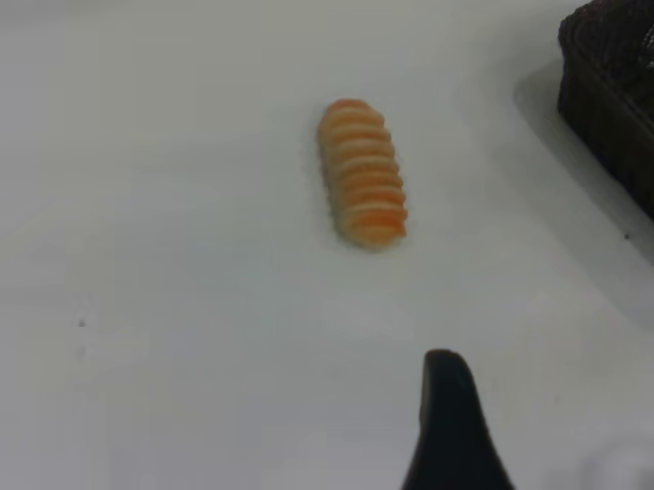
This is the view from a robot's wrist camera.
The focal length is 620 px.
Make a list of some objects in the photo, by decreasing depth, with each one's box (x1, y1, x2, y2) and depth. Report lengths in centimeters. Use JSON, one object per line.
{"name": "black mesh basket", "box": [558, 0, 654, 218], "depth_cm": 52.8}
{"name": "orange ridged bread toy", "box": [319, 99, 407, 249], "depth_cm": 52.0}

